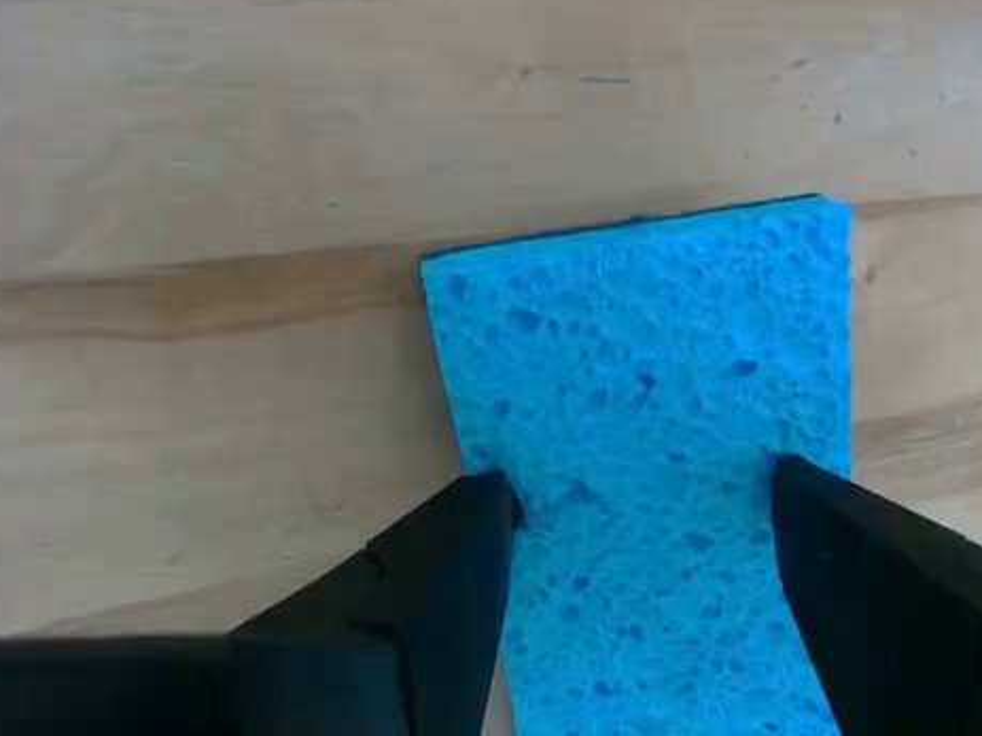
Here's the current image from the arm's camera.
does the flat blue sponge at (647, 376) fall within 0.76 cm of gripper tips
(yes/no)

no

